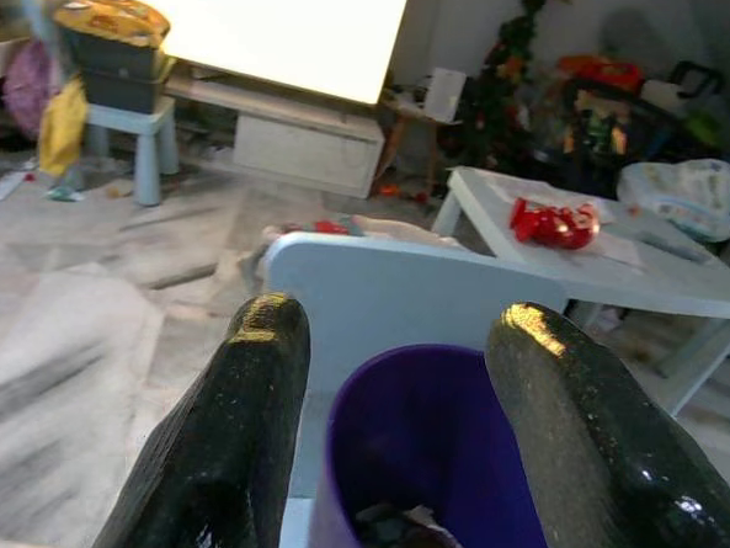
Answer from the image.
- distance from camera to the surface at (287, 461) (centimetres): 8
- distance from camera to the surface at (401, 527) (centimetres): 55
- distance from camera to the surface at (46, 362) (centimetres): 101
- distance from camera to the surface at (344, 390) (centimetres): 40
